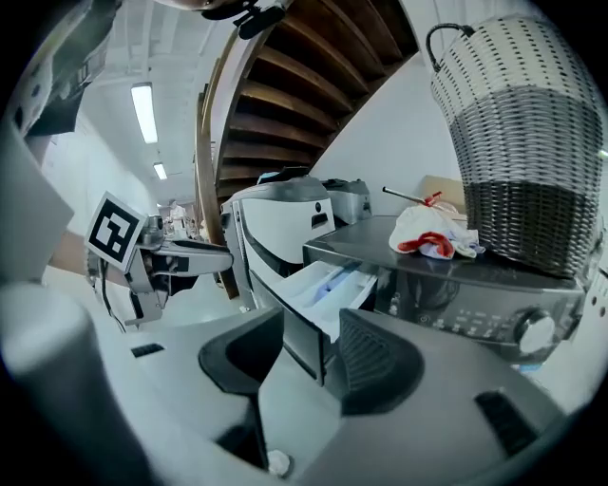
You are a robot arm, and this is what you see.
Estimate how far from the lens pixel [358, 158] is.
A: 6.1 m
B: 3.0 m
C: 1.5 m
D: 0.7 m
C
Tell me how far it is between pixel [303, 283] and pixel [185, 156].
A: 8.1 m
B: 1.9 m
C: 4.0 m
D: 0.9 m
C
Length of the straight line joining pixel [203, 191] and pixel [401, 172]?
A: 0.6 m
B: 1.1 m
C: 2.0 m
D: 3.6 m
C
